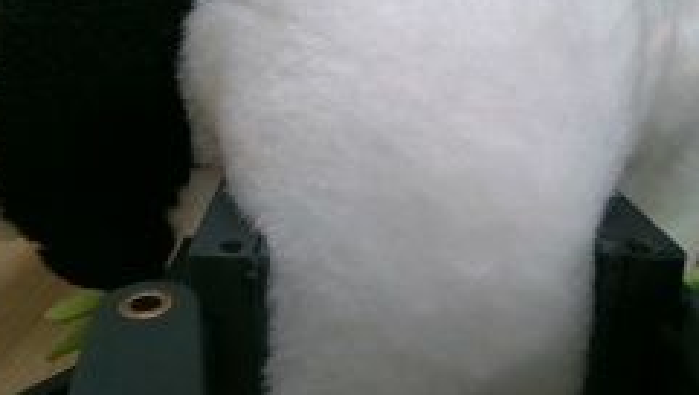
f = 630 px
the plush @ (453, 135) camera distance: 7.8 cm
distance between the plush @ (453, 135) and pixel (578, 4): 3.5 cm
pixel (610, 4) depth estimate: 9.4 cm
